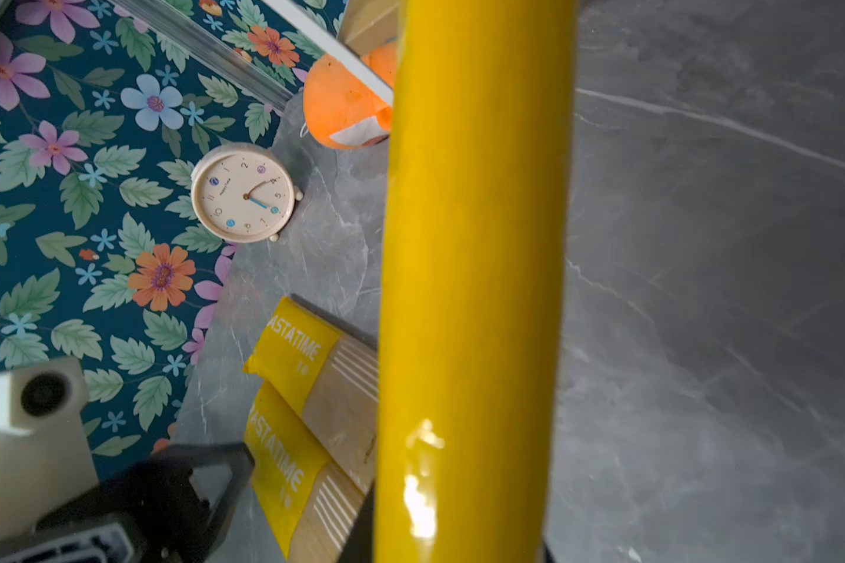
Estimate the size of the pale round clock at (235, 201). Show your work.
True size ~ 12.8 cm
Opposite edges: (216, 234), (266, 152)
Size in pixels = sqrt((266 - 216)**2 + (234 - 152)**2) = 96 px
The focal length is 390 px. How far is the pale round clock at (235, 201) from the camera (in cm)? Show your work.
Distance = focal length * true size / size in pixels = 390 * 12.8 / 96 = 52.0 cm
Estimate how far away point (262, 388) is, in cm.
41.8
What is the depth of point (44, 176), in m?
0.570
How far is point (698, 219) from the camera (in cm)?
22.0
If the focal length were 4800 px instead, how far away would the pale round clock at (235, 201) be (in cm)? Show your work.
Distance = focal length * true size / size in pixels = 4800 * 12.8 / 96 = 640.0 cm
